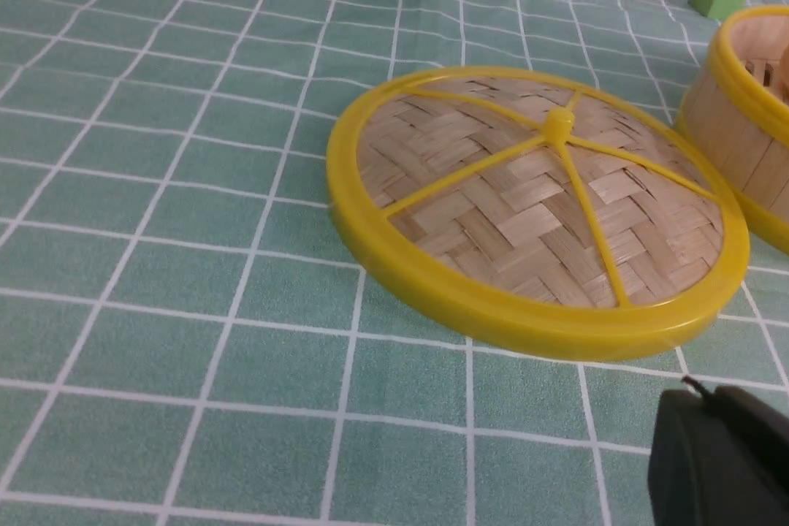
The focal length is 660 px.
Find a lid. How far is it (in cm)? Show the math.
Position in the image: (538, 216)
Opposite edges: (331, 139), (736, 287)
Span in the image = √((736 - 331)² + (287 - 139)²) = 431 px
Actual span ≈ 20.4 cm
Depth = focal length · actual span / span in the image = 660 · 20.4 / 431 = 31.2 cm
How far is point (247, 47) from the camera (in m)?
0.402
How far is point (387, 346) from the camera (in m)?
0.260
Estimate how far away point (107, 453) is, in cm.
20.8
